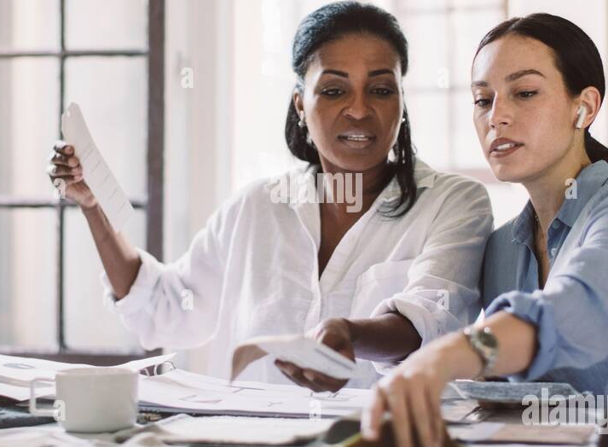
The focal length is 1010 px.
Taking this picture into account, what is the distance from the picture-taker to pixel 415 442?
3.28ft

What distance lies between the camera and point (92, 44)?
10.5ft

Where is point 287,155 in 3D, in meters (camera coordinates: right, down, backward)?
(-0.07, -0.28, -4.19)

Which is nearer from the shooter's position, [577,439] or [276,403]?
[577,439]

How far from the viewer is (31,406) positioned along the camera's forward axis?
1237 mm

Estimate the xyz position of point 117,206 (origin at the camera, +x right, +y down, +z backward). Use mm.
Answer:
(-332, -30, -1801)

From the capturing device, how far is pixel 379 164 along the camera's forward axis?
2071 millimetres

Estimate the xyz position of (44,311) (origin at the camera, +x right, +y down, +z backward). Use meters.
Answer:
(-0.85, 0.29, -3.33)

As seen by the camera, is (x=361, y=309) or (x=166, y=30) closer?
(x=361, y=309)

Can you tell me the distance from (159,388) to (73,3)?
2053mm

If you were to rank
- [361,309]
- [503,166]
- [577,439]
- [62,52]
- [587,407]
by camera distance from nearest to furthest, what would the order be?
[577,439], [587,407], [503,166], [361,309], [62,52]

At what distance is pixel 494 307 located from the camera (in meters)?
1.16

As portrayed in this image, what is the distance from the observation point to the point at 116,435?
1.12 m

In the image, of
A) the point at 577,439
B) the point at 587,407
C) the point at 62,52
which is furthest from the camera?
the point at 62,52

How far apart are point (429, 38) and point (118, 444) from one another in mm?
4682

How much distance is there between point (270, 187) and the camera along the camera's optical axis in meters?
2.14

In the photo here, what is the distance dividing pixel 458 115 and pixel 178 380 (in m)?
4.20

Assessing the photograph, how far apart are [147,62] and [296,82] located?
1064 mm

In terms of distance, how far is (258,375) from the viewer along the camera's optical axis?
2017mm

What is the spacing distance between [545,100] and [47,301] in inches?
86.9

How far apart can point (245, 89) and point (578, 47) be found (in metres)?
1.95

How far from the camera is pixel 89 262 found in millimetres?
3276
